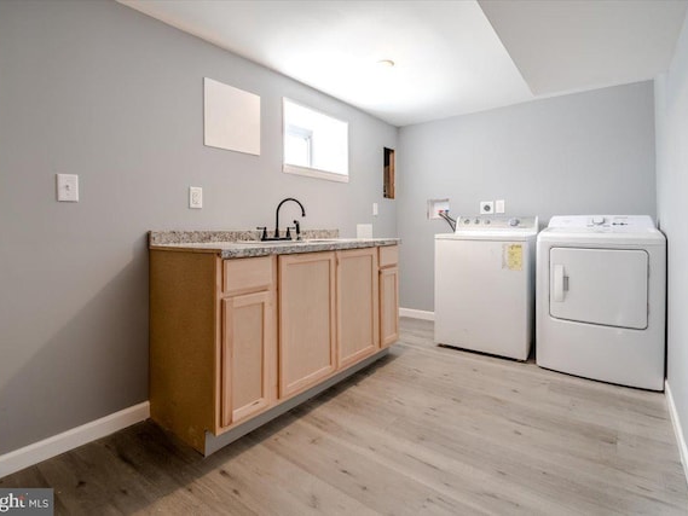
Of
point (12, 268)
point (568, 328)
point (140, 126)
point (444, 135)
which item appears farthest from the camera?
point (444, 135)

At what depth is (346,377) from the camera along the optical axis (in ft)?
7.82

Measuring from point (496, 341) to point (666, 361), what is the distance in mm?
991

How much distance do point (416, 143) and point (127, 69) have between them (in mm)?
2801

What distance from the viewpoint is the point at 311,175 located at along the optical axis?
9.64 ft

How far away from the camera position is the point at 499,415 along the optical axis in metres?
1.87

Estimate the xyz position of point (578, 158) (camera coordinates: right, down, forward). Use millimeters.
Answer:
(1945, -819, 2892)

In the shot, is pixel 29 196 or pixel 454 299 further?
pixel 454 299

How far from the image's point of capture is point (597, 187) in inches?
111

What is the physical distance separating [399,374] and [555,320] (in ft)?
3.72

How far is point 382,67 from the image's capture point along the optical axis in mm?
2478

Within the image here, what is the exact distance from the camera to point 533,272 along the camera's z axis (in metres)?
2.75

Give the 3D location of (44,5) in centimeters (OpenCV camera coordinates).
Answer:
(-127, -107, 157)

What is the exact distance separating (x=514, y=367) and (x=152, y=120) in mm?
2753

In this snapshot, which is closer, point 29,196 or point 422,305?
point 29,196

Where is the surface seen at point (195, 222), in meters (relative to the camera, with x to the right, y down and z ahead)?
(-0.86, -0.20, 2.12)

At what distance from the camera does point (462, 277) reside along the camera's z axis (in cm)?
284

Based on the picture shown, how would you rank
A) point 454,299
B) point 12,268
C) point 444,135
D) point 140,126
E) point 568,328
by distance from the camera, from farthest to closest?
point 444,135, point 454,299, point 568,328, point 140,126, point 12,268

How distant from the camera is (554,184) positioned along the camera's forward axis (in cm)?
301

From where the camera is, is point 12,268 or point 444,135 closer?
point 12,268

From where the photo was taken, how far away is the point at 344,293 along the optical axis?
2.21 metres

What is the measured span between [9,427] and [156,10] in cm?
203

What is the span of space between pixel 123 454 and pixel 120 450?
0.05 metres
